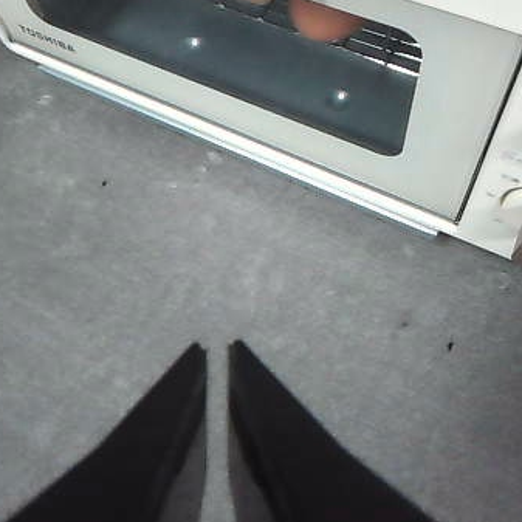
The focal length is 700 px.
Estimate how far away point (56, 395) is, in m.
0.360
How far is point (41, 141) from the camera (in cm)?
43.9
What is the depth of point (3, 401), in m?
0.362
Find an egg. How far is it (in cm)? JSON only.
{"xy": [319, 24], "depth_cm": 29.8}
